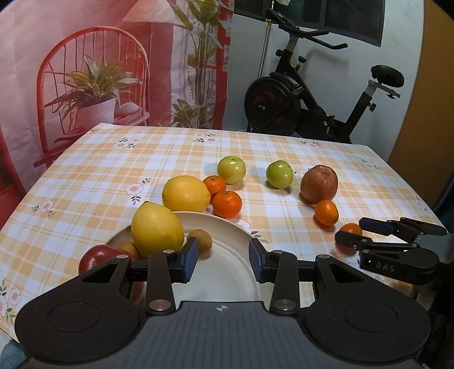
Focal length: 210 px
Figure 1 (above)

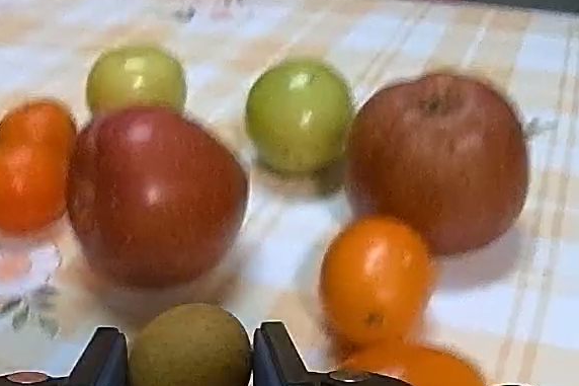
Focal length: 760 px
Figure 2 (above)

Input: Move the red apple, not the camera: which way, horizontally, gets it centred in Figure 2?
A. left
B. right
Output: B
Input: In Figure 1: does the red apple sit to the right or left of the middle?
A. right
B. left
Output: A
